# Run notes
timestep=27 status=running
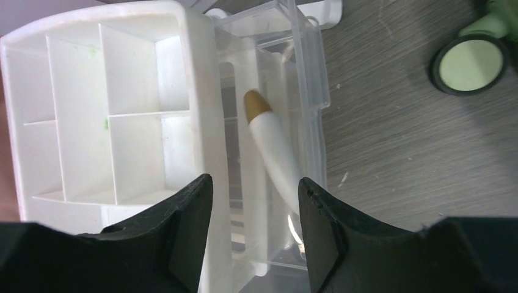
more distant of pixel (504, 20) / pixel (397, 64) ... pixel (397, 64)
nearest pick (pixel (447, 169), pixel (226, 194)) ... pixel (226, 194)
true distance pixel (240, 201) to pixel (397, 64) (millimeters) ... 239
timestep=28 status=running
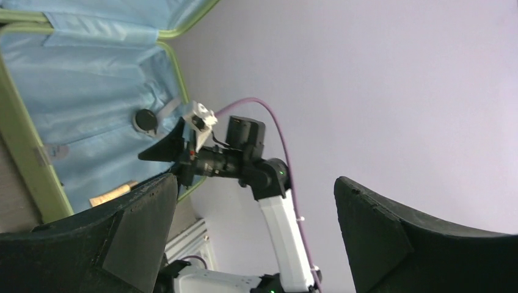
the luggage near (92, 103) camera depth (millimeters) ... 612
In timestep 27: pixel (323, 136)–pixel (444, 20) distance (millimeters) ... 182
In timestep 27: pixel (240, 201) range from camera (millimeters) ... 256
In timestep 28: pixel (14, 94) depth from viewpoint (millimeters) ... 395
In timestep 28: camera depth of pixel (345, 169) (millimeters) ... 732
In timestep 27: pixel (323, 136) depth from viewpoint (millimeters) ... 357
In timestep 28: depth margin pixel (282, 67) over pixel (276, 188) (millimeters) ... 278
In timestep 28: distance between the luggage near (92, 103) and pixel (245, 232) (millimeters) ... 595
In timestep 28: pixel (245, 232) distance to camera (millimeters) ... 895
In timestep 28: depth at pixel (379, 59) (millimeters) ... 649
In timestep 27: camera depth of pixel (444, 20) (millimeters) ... 280
